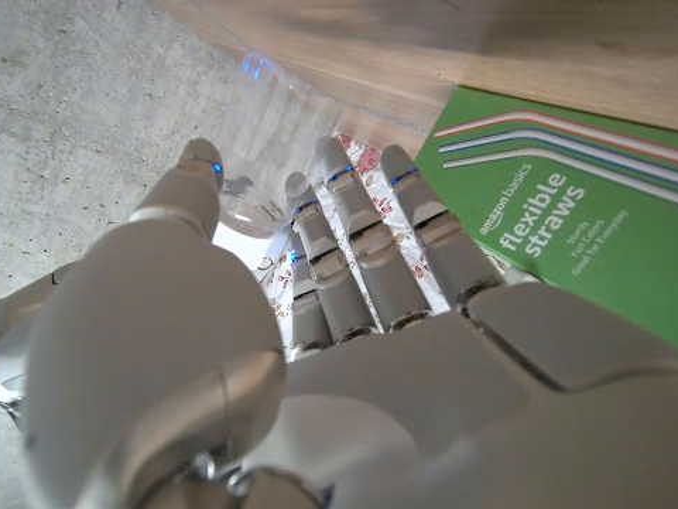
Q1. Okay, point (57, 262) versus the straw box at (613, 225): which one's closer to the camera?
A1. The straw box at (613, 225)

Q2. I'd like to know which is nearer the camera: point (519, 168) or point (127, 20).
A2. Point (519, 168)

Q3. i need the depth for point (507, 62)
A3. 17.3 cm

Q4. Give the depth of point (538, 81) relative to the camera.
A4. 17.5 cm

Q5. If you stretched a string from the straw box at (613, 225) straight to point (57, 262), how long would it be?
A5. 84.2 cm

